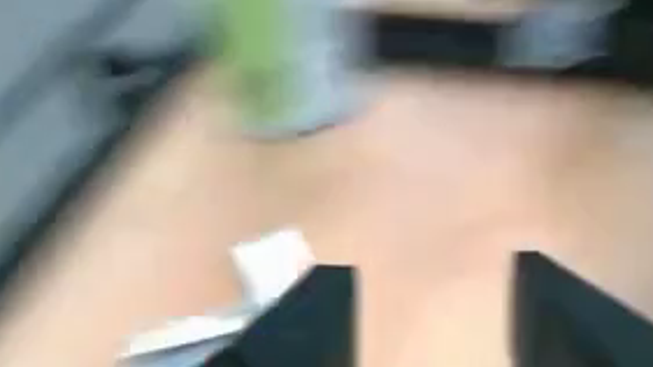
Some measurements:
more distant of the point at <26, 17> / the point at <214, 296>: the point at <26, 17>
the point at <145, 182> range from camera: 21 in
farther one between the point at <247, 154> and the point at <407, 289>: the point at <247, 154>
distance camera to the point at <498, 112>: 22 in
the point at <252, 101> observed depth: 23 in
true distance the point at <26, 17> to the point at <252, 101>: 91 in
